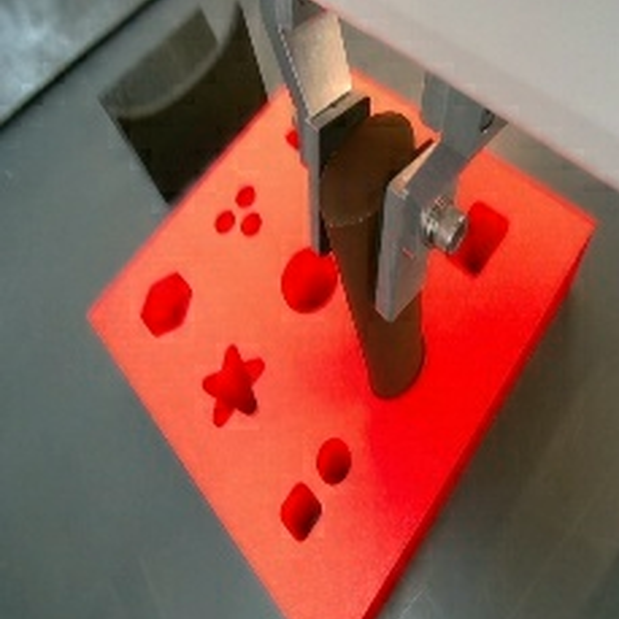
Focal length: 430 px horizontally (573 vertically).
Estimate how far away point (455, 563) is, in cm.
23.7
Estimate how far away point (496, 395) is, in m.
0.215
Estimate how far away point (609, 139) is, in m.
0.061
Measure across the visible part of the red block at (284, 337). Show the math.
True size ~ 23.4 cm
Opposite edges: (140, 251), (472, 450)
Apparent size = sqrt((472 - 140)**2 + (450 - 251)**2) = 387 px
